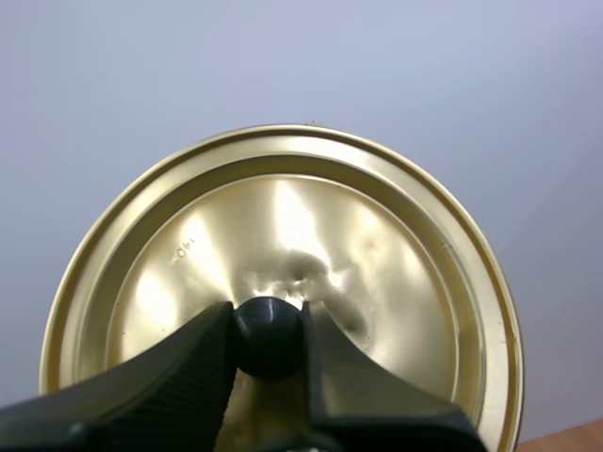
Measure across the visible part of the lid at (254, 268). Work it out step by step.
Real size ≈ 16.3 cm
Opposite edges: (79, 246), (512, 302)
Size in the image = √((512 − 79)² + (302 − 246)²) = 437 px
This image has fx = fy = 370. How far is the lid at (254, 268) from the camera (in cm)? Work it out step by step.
Depth = focal length × real size / size in the image = 370 × 16.3 / 437 = 13.8 cm
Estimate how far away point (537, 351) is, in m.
0.563
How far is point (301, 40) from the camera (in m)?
0.444
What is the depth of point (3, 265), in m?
0.457
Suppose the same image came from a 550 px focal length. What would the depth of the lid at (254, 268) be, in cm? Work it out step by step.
Depth = focal length × real size / size in the image = 550 × 16.3 / 437 = 20.5 cm
